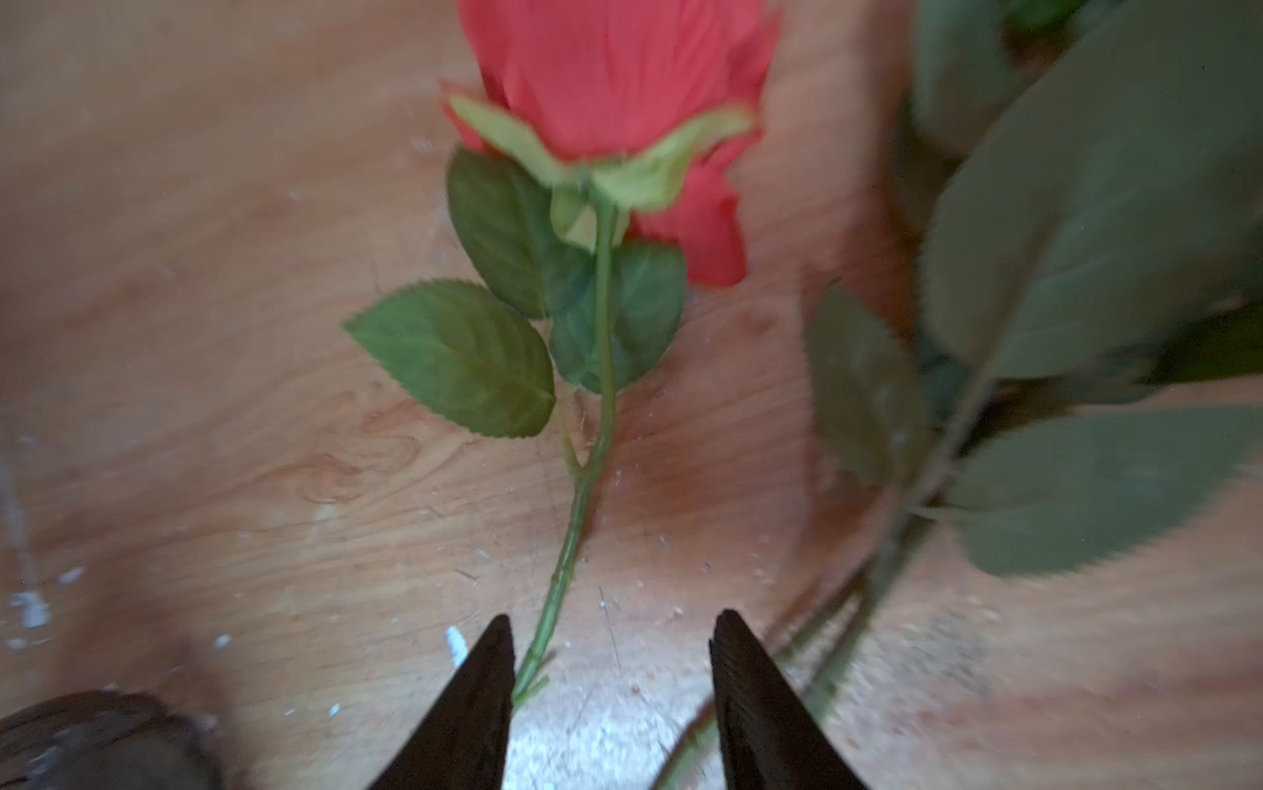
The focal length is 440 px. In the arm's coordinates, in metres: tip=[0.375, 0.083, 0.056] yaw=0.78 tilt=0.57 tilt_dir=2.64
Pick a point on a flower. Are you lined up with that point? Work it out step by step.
Flower: pixel (602, 70)
Where the gripper would land: (635, 570)
Gap right in the picture ~ -0.001 m
Gap up in the picture ~ 0.115 m
Picture right, in the arm's axes = (cos(yaw), sin(yaw)) = (cos(0.78), sin(0.78)) = (0.711, 0.703)
Picture up, in the arm's axes = (-sin(yaw), cos(yaw)) = (-0.703, 0.711)
Move = gap right * picture right + gap up * picture up = -0.001 * (0.711, 0.703) + 0.115 * (-0.703, 0.711) = (-0.082, 0.081) m
Goal = tip + move = (0.375, 0.083) + (-0.082, 0.081) = (0.293, 0.164) m
Length of the move = sqrt((-0.082)**2 + 0.081**2) = 0.115 m
Lined up (within 0.02 m)? 0.115 >= 0.02, so no
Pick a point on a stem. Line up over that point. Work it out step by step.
Stem: pixel (607, 215)
Where the gripper would land: (635, 570)
Gap right in the picture ~ -0.003 m
Gap up in the picture ~ 0.090 m
Picture right, in the arm's axes = (cos(yaw), sin(yaw)) = (cos(0.78), sin(0.78)) = (0.711, 0.703)
Picture up, in the arm's axes = (-sin(yaw), cos(yaw)) = (-0.703, 0.711)
Move = gap right * picture right + gap up * picture up = -0.003 * (0.711, 0.703) + 0.090 * (-0.703, 0.711) = (-0.065, 0.062) m
Goal = tip + move = (0.375, 0.083) + (-0.065, 0.062) = (0.310, 0.145) m
Length of the move = sqrt((-0.065)**2 + 0.062**2) = 0.090 m
Lined up before the move (within 0.02 m)? 0.090 >= 0.02, so no
